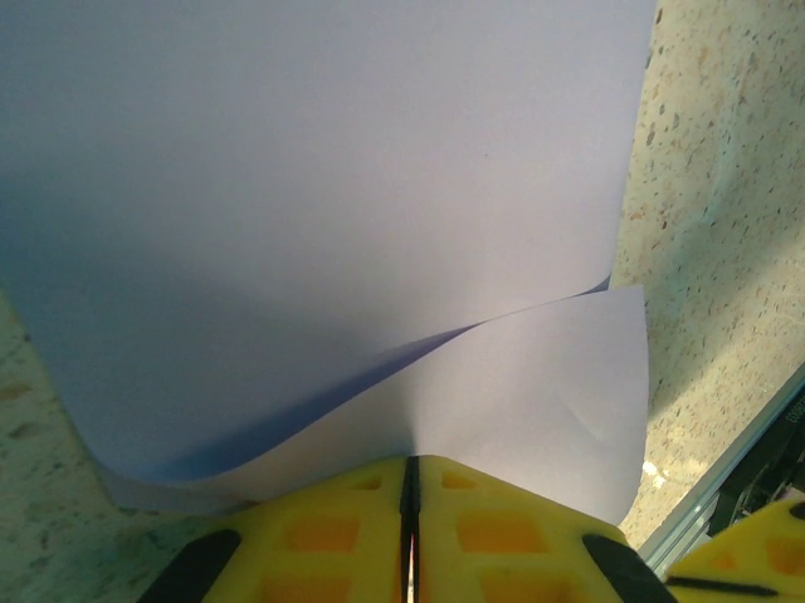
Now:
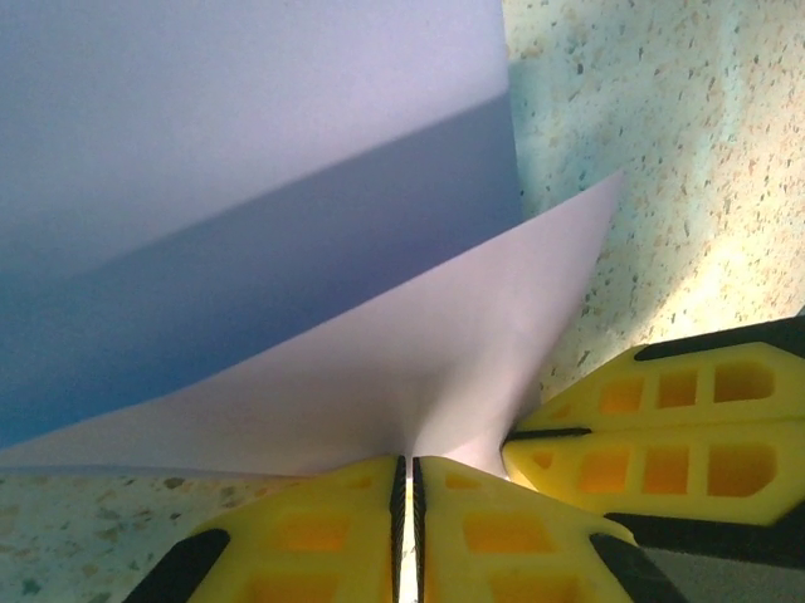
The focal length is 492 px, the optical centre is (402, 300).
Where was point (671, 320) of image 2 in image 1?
[676, 414]
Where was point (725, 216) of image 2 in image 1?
[731, 330]
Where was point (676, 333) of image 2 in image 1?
[678, 425]
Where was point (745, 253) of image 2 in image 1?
[739, 359]
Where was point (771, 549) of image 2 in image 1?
out of view
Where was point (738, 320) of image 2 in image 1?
[722, 414]
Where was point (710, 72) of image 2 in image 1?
[746, 222]
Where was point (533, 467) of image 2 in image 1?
hidden
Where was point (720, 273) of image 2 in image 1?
[718, 375]
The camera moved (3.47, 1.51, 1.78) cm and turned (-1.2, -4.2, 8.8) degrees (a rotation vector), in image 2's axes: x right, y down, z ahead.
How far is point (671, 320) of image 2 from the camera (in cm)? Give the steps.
Match in image 1: (676, 414)
Lens distortion: small
With the camera's turn undone = (676, 414) rotated by (1.2, 4.2, -8.8) degrees = (738, 360)
Parallax in x = 738 - 671 = 67 px
Pixels from centre = 738 - 402 = 336 px
Depth = (focal length * move right - pixels from centre * move ahead) / parallax = (492 * 3.47 - 336 * 1.78) / 67 = (1707.24 - 598.08) / 67 = 1109.16 / 67 = 16.6 cm
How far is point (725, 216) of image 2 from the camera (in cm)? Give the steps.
Match in image 1: (731, 330)
Lens distortion: small
With the camera's turn undone = (731, 330) rotated by (1.2, 4.2, -8.8) degrees = (786, 265)
Parallax in x = 786 - 725 = 61 px
Pixels from centre = 786 - 402 = 384 px
Depth = (focal length * move right - pixels from centre * move ahead) / parallax = (492 * 3.47 - 384 * 1.78) / 61 = (1707.24 - 683.52) / 61 = 1023.72 / 61 = 16.8 cm
